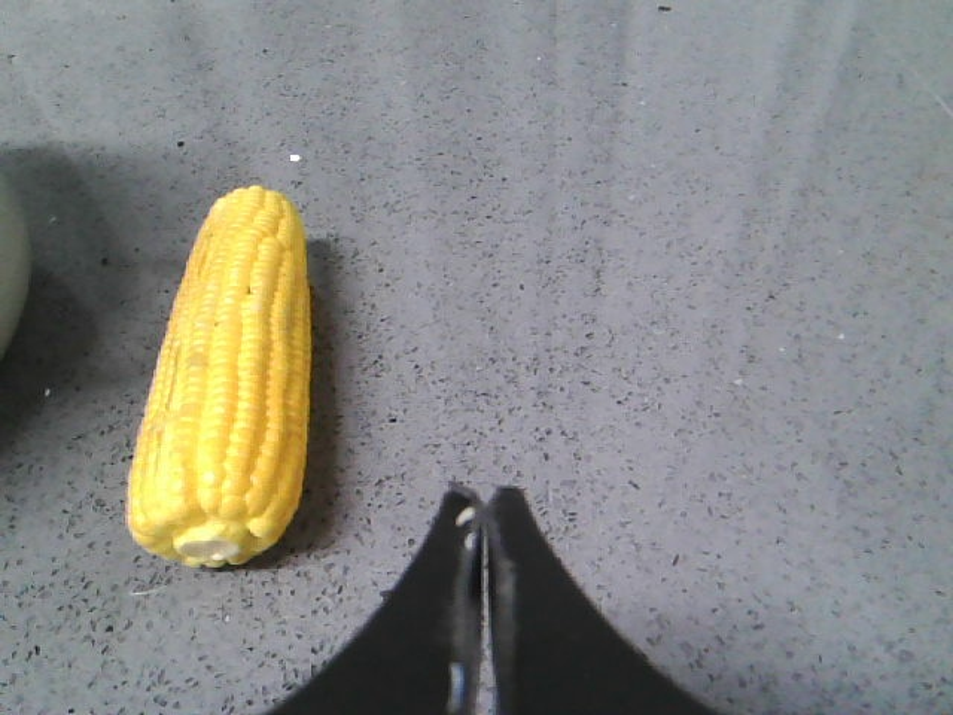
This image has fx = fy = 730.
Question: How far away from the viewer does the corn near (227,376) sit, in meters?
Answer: It's 0.230 m away.

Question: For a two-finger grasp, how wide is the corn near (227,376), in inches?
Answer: Probably around 2.0 in.

